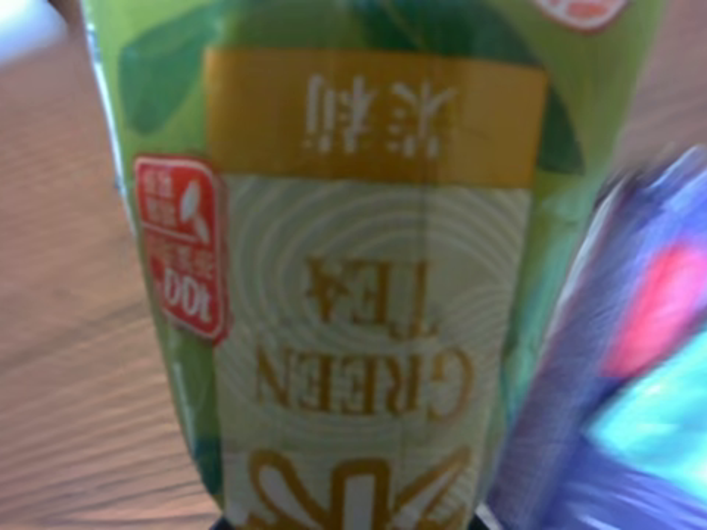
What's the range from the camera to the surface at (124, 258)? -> Approximately 0.20 m.
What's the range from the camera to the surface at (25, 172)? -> Approximately 0.20 m.
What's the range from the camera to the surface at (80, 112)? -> Approximately 0.20 m.
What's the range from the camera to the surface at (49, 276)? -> Approximately 0.21 m.
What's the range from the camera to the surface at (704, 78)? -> Approximately 0.16 m.
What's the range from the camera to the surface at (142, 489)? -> Approximately 0.21 m.
